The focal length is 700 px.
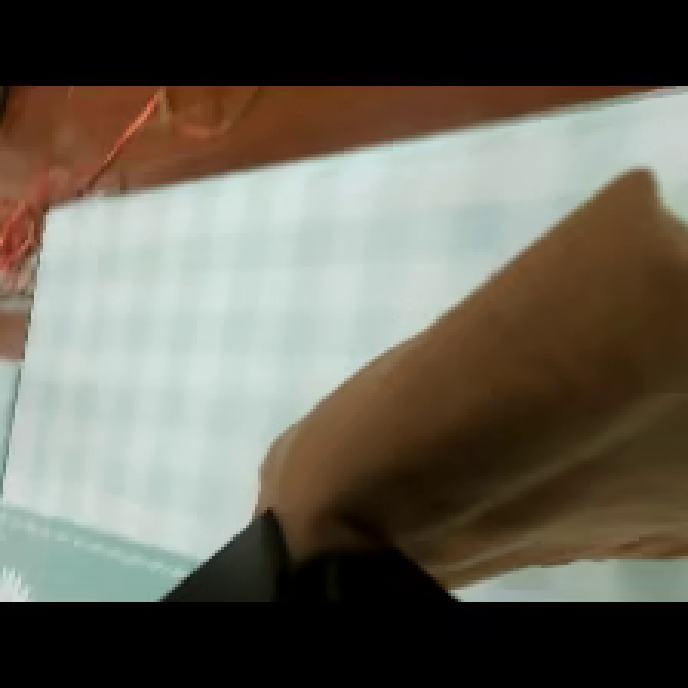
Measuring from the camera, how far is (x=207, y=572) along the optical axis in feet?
0.462

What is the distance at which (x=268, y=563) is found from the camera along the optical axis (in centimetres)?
14.8
